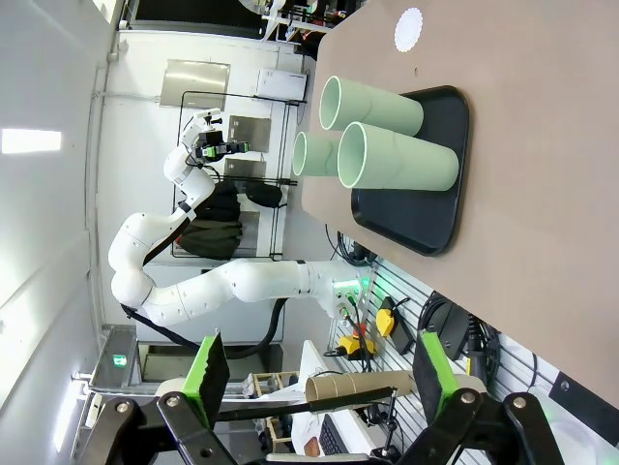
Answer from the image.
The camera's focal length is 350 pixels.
Exceeds 0.03 m in width: the cups? True or false? -> true
hey which is further back, the tray or the cups -> the tray
Give the depth of the coaster relative to the camera. -> 0.561 m
